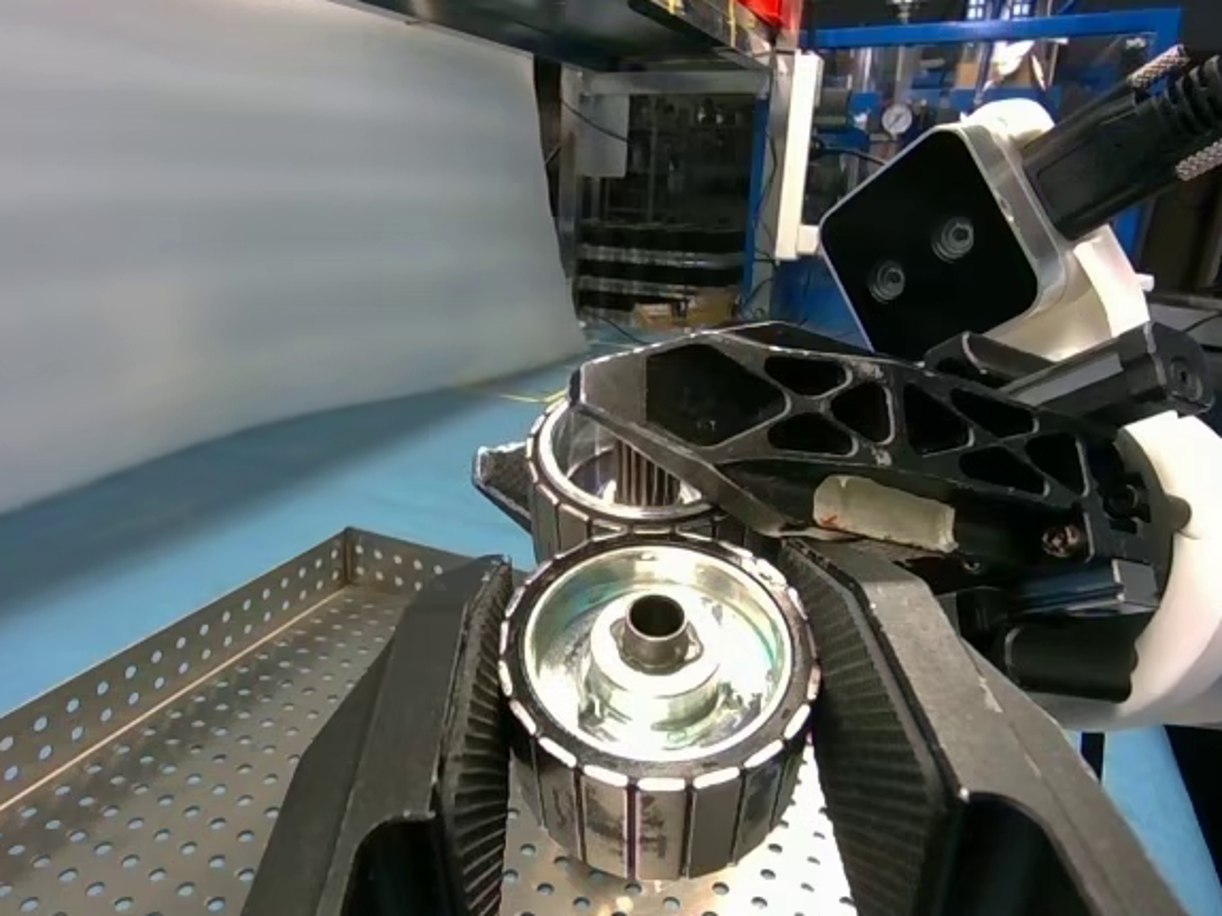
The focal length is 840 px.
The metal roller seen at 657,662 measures 3 cm across.
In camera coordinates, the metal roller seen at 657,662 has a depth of 8 cm.
